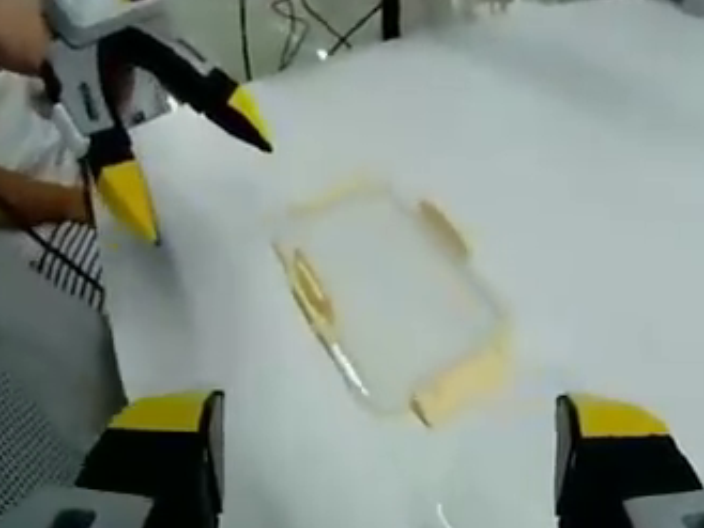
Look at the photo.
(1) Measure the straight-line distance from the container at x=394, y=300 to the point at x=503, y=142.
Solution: My estimate is 21.2 cm.
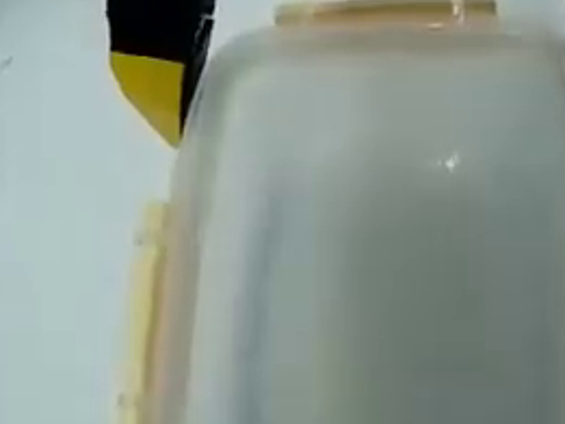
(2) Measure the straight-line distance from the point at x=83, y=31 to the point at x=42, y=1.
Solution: My estimate is 13.1 cm.
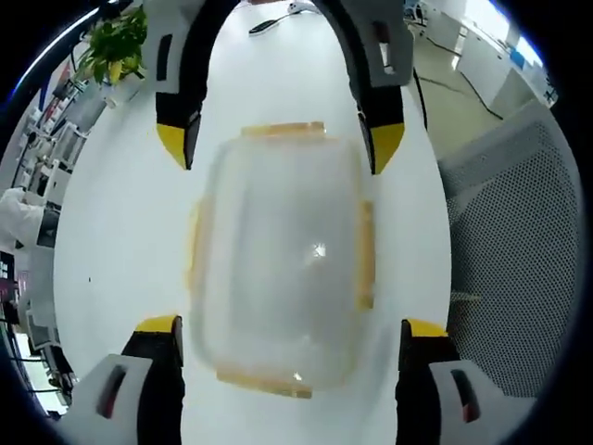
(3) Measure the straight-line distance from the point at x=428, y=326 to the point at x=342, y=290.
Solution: My estimate is 9.6 cm.
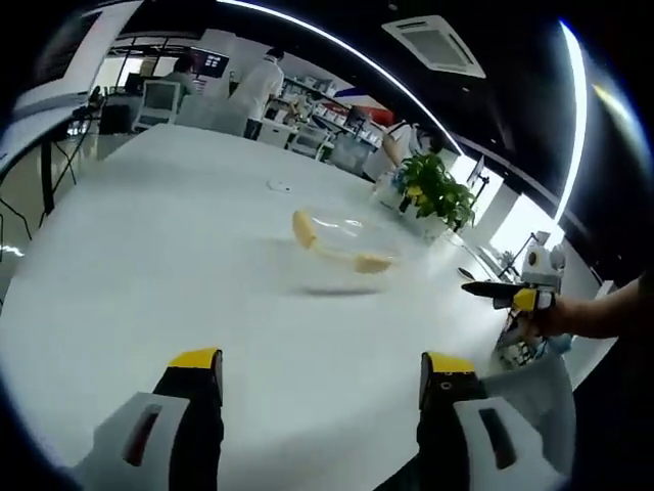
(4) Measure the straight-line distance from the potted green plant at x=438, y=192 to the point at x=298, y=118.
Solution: My estimate is 440.9 cm.
